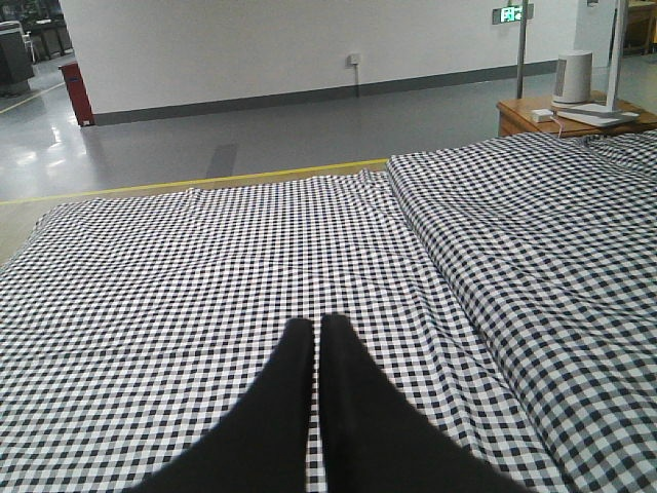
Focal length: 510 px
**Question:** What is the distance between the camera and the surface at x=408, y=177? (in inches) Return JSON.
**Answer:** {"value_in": 50.6}

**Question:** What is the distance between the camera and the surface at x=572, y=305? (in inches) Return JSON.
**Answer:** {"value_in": 28.5}

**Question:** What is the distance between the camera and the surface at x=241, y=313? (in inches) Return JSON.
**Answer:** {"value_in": 36.5}

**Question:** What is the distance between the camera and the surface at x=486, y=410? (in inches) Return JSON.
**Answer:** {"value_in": 26.4}

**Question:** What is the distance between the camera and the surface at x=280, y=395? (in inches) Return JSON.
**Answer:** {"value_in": 3.3}

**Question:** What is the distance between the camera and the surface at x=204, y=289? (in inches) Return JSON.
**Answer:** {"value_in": 40.1}

